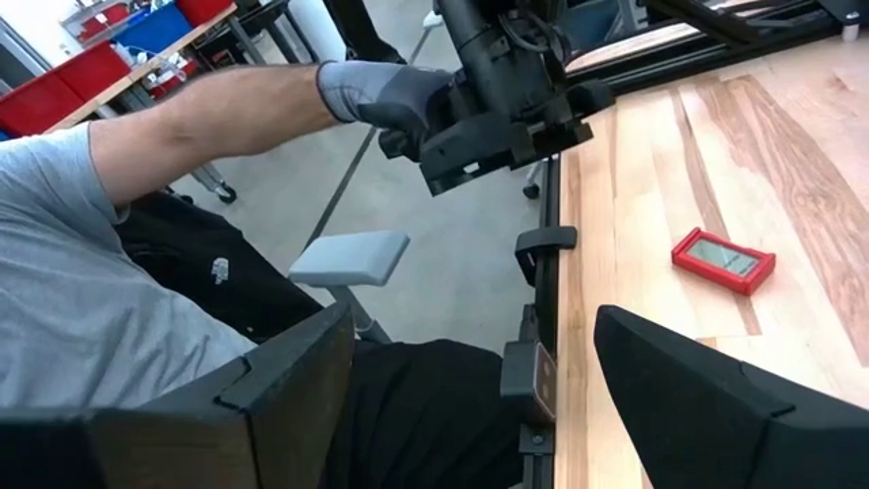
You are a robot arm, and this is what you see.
(1) How far apart sideways are the gripper tips and the red clock at (735, 265), and in what direction? Measure in centimeters.
Solution: Best guess: 21.9 cm right.
(2) tcp to the red clock at (735, 265) along the approach axis, how far
Measure in centimeters.
Solution: Estimated 21.4 cm.
